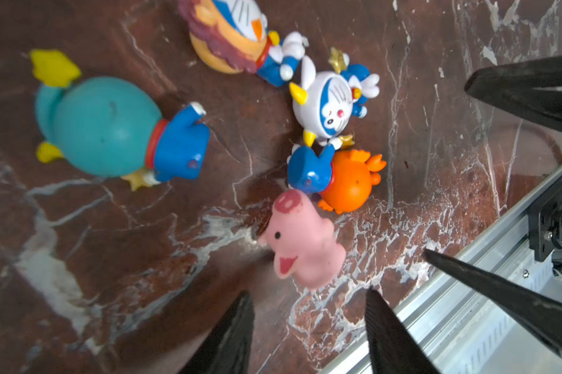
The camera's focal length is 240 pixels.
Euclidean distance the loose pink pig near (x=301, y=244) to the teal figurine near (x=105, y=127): 7.6 centimetres
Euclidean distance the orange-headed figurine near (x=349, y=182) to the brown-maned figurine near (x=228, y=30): 7.7 centimetres
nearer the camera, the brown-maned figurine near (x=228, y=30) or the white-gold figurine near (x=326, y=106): the brown-maned figurine
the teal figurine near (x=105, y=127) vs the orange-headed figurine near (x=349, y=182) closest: the teal figurine
